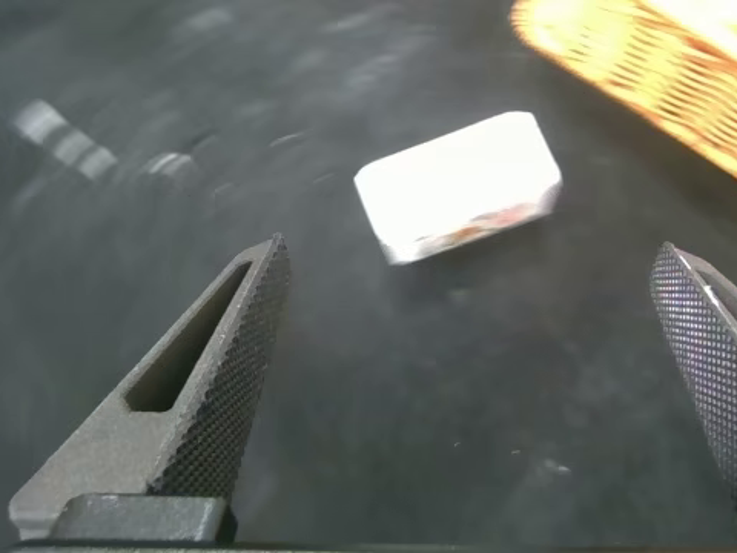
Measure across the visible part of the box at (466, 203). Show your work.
Actual span ≈ 5.3 cm
Edge pixels: (441, 137), (480, 239)
Span in the image = √((480 - 441)² + (239 - 137)²) = 109 px
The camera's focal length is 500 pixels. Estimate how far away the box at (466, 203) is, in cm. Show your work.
Distance = focal length · actual span / span in the image = 500 · 5.3 / 109 = 24.3 cm
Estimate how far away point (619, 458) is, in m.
0.229
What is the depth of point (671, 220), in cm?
26.1
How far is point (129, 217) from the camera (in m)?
0.272
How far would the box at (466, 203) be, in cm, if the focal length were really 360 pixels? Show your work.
Distance = focal length · actual span / span in the image = 360 · 5.3 / 109 = 17.5 cm
